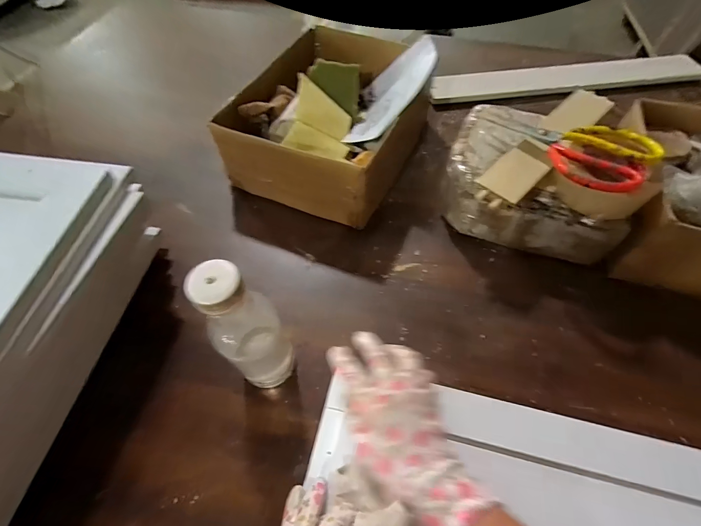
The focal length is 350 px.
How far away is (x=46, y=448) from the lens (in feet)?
1.159

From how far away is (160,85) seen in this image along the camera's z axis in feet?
3.530

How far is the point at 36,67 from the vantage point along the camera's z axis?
28.05 inches

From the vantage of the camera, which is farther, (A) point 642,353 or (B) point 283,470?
(A) point 642,353

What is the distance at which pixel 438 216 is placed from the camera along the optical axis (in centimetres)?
53.6

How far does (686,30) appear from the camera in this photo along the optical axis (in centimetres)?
156.5

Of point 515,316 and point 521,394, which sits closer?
point 521,394

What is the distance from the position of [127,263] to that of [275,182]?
213 mm

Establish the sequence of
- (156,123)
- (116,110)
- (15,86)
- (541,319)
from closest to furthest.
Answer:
(541,319) < (15,86) < (116,110) < (156,123)

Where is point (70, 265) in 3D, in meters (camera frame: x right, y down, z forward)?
(-0.267, 0.003, 0.330)

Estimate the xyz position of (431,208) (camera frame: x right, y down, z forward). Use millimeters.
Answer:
(128, -86, 549)

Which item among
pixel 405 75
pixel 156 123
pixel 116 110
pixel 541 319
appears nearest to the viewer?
pixel 541 319

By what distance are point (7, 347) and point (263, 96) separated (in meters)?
0.446

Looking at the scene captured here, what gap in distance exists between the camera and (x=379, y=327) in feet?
1.475

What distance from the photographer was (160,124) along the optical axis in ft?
3.605

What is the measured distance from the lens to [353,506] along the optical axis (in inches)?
11.72

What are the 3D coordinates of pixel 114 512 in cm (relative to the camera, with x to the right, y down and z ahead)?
(-23.4, 24.8, 34.3)

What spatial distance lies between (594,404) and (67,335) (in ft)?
1.869

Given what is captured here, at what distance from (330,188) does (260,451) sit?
0.329m

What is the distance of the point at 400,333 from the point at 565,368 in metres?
0.201

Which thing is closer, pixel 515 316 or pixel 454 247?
pixel 515 316

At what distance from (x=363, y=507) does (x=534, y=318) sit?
307 mm

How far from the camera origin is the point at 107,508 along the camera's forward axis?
0.344 meters
